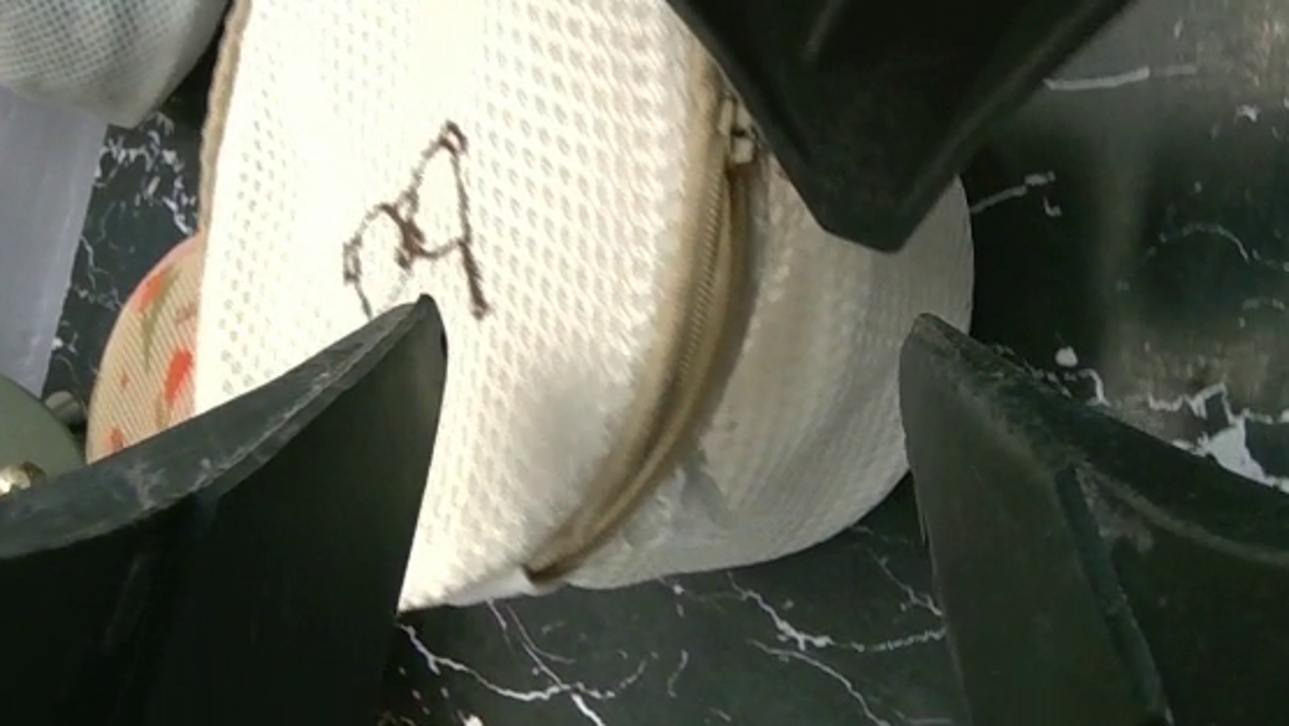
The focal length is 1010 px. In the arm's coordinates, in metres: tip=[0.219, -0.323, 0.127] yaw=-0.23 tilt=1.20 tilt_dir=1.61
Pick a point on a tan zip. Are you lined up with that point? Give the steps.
Tan zip: pixel (666, 420)
Spot straight below the gripper: (666, 342)
Error right in the image ≈ -0.001 m
Error up in the image ≈ -0.010 m
Image right, in the arm's axes = (cos(yaw), sin(yaw)) = (cos(-0.23), sin(-0.23)) = (0.974, -0.228)
Image up, in the arm's axes = (-sin(yaw), cos(yaw)) = (0.228, 0.974)
Move = error right · image right + error up · image up = -0.001 · (0.974, -0.228) + (-0.010) · (0.228, 0.974) = (-0.003, -0.010) m
Goal = tip + move = (0.219, -0.323) + (-0.003, -0.010) = (0.216, -0.333) m
Distance to move = √((-0.003)² + (-0.010)²) = 0.010 m
Lined up (within 0.02 m)? 0.010 < 0.02, so yes
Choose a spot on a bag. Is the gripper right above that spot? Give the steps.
Bag: pixel (483, 138)
Spot straight below the gripper: (666, 342)
Error right in the image ≈ -0.037 m
Error up in the image ≈ 0.039 m
Image right, in the arm's axes = (cos(yaw), sin(yaw)) = (cos(-0.23), sin(-0.23)) = (0.974, -0.228)
Image up, in the arm's axes = (-sin(yaw), cos(yaw)) = (0.228, 0.974)
Move = error right · image right + error up · image up = -0.037 · (0.974, -0.228) + 0.039 · (0.228, 0.974) = (-0.027, 0.046) m
Goal = tip + move = (0.219, -0.323) + (-0.027, 0.046) = (0.192, -0.277) m
Distance to move = √((-0.027)² + 0.046²) = 0.053 m
Lined up (within 0.02 m)? 0.053 ≥ 0.02, so no
